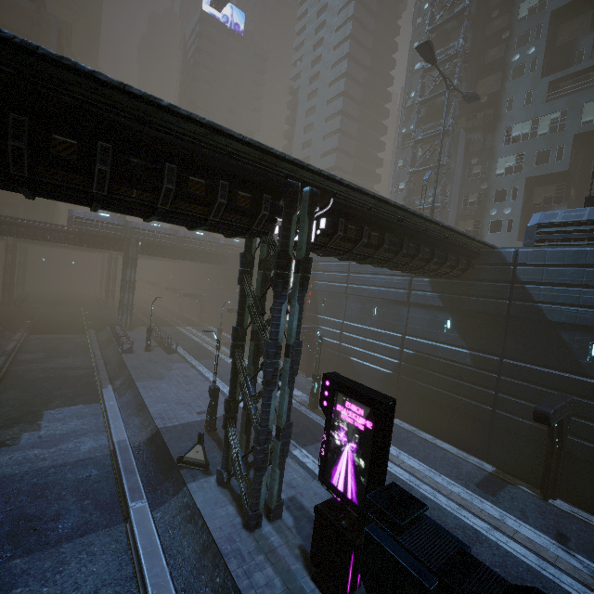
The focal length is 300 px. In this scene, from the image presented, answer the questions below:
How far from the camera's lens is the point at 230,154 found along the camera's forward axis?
7844mm

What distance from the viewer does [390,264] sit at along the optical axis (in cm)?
1458

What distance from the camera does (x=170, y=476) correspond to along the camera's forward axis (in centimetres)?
1322

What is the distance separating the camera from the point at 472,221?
3141 cm

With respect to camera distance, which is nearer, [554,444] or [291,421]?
[291,421]

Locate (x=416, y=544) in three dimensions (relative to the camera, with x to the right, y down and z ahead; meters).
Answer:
(2.54, 5.26, 6.32)

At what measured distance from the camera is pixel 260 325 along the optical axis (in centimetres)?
1053

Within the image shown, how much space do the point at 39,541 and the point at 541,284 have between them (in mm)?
23757

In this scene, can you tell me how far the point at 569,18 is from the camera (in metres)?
27.2

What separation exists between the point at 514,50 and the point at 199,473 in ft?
145

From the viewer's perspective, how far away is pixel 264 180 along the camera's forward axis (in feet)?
27.8

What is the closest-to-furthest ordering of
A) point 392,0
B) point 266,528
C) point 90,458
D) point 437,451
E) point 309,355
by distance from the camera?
point 266,528 < point 90,458 < point 437,451 < point 309,355 < point 392,0

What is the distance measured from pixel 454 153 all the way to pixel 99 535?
39911 mm

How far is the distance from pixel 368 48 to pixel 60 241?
183 ft

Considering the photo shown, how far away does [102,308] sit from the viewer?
5272 centimetres

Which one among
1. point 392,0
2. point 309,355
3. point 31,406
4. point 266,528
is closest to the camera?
point 266,528

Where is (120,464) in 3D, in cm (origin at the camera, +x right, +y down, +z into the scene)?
(-803, 761, 1349)

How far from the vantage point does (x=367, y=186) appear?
53.7 m

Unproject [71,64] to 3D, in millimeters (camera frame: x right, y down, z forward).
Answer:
(-3905, -4033, 5152)

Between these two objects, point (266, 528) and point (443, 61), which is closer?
point (266, 528)

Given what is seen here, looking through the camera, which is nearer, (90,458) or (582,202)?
(90,458)

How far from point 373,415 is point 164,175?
787 cm

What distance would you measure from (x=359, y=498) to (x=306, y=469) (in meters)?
6.98
